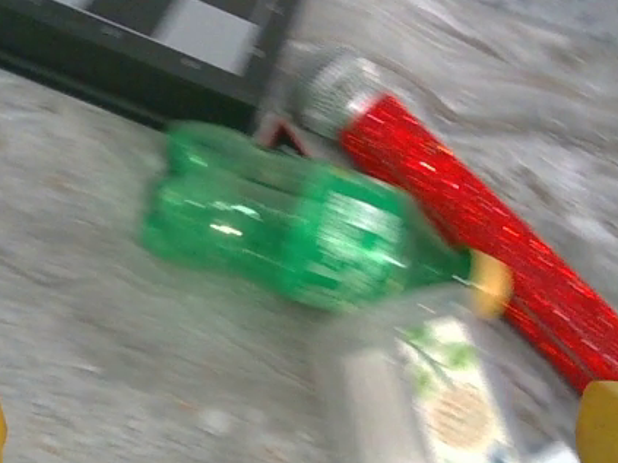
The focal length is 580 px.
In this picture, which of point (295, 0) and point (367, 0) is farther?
point (367, 0)

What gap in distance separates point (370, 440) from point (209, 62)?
18.1 centimetres

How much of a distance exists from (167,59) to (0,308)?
131 millimetres

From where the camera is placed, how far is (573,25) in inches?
20.21

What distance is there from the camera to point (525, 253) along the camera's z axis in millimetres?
282

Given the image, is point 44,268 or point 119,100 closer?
point 44,268

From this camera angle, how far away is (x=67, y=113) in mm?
277

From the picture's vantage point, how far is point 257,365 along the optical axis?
0.810 feet

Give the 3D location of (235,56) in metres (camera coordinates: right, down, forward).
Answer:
(-0.036, -0.087, 0.278)

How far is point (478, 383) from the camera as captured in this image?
0.20 m

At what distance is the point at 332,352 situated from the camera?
0.26 m

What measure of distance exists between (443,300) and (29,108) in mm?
212

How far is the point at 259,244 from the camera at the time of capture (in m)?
0.23

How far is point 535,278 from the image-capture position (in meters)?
0.28

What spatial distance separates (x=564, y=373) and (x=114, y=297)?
21.5 cm

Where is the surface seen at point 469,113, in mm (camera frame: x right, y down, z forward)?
(106, -79, 382)

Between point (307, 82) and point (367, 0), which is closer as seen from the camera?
point (307, 82)

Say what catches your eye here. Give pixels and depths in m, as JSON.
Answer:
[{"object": "green bottle", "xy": [294, 228], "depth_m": 0.224}, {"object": "red stick", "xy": [469, 216], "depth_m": 0.283}, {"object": "white-labelled bottle", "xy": [447, 435], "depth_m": 0.193}]
